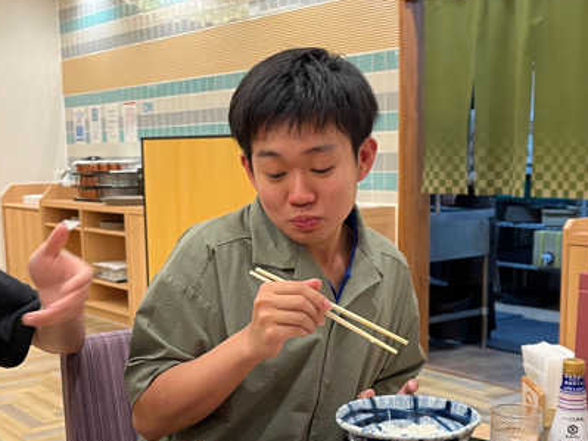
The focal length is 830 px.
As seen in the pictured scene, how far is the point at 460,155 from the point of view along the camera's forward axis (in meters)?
4.84

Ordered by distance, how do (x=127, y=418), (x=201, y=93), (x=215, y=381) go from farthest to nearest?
1. (x=201, y=93)
2. (x=127, y=418)
3. (x=215, y=381)

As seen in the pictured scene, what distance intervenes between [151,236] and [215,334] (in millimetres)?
4418

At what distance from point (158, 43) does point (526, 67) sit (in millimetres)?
3518

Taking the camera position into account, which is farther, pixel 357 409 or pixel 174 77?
pixel 174 77

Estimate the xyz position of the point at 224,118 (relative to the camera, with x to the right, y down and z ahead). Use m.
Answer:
(-0.52, -0.75, 6.31)

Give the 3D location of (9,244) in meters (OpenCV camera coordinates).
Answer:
(-2.87, 0.24, 8.43)

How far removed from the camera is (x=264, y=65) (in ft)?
5.56

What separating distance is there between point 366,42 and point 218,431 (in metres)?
3.88

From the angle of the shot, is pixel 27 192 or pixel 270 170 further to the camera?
pixel 27 192

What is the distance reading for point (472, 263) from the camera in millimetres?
5720

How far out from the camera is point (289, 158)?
63.7 inches

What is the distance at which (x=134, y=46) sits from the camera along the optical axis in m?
7.37

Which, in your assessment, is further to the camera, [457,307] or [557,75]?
[457,307]

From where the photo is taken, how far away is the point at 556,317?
590 centimetres

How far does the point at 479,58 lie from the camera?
471cm

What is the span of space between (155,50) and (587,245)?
4.64 metres

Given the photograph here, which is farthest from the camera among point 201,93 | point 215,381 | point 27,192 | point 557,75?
point 27,192

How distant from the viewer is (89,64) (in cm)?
815

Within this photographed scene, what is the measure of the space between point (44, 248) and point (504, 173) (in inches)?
143

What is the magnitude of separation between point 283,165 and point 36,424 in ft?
10.6

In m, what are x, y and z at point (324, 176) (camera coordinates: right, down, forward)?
(0.06, -0.08, 1.64)

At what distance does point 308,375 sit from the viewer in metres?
1.65
